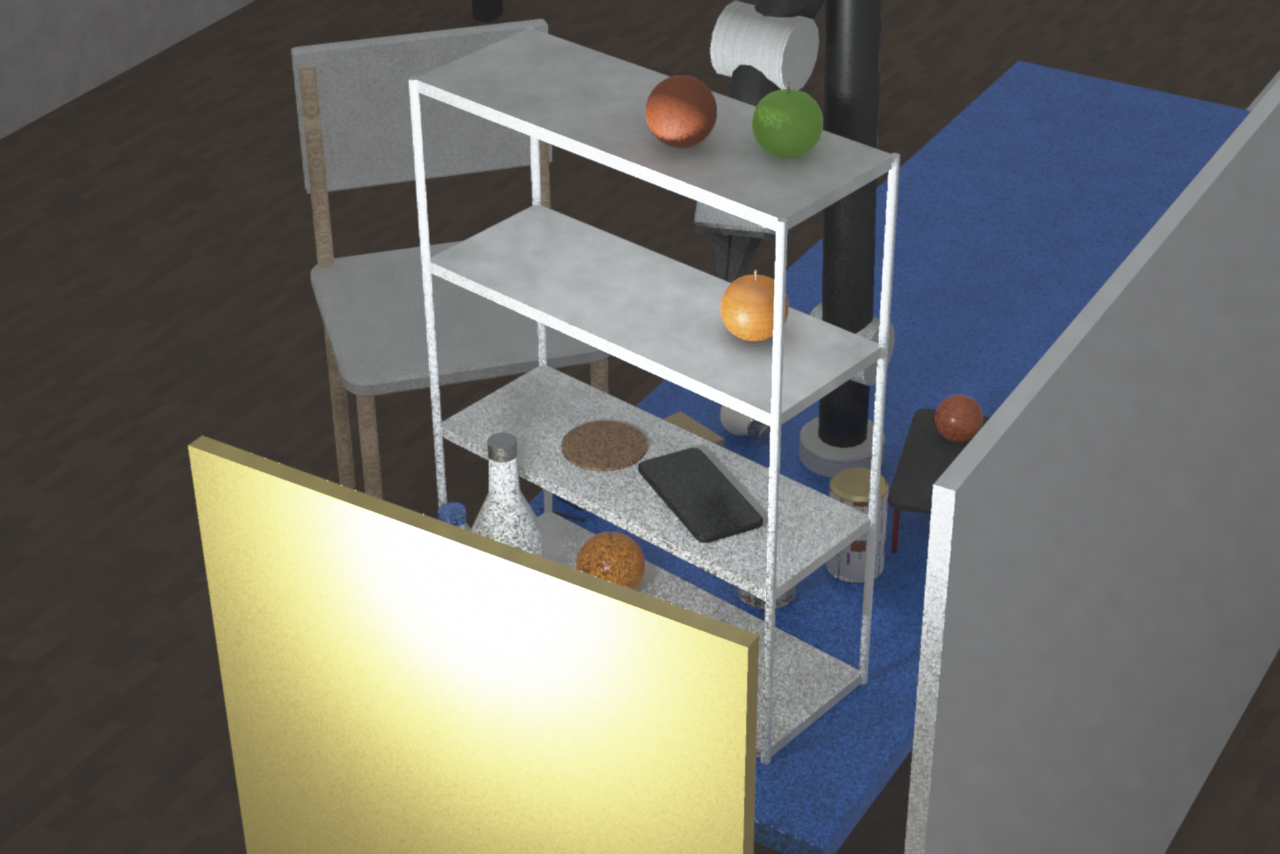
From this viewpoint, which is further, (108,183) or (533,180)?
(108,183)

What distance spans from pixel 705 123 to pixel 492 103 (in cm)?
23.8

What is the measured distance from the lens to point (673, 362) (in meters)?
2.120

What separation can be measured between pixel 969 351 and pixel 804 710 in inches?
31.37

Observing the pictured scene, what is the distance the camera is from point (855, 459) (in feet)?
8.786

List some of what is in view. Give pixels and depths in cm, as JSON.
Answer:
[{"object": "phone", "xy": [700, 495], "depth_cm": 227.6}, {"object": "ball", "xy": [681, 111], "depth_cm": 200.3}]

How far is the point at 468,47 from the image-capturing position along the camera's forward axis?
3598mm

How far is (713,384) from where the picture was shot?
2.086 metres

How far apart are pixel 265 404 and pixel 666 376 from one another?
2234 millimetres

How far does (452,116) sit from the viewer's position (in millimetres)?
3656

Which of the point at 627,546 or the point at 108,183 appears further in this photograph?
the point at 108,183

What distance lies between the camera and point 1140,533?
97.90 inches

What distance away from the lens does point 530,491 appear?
3.970 m

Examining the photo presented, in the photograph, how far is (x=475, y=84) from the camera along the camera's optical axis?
2.171 metres

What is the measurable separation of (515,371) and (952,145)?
0.779 meters

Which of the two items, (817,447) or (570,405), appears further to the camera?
(817,447)

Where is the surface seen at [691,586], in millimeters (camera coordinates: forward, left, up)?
(2497, -59, -181)

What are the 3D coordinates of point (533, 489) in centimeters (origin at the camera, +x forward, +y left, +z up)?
(397.5, 19.3, -11.3)
